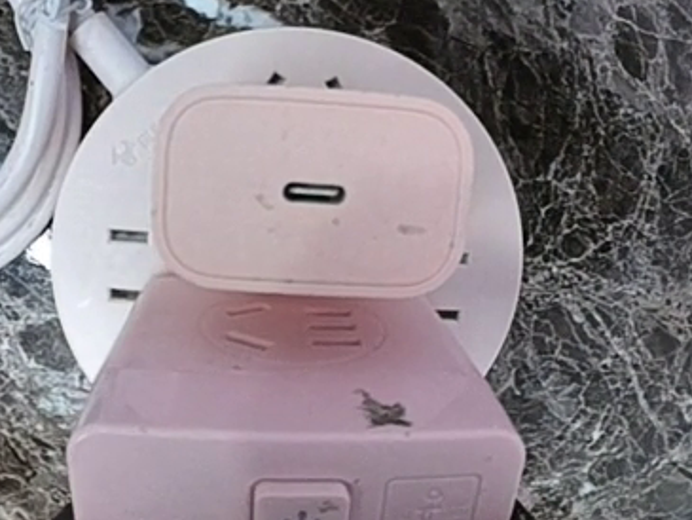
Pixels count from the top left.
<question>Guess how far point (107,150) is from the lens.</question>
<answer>It's about 12.1 cm away.</answer>
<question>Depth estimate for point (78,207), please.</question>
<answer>Point (78,207) sits about 12.3 cm away.</answer>
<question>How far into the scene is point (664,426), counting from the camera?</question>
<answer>Close to 19.2 cm.</answer>
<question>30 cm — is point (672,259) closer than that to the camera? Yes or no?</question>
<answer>yes</answer>
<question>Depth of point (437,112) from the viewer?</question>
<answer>Around 8.6 cm.</answer>
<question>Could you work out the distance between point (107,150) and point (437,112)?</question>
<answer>Close to 6.9 cm.</answer>
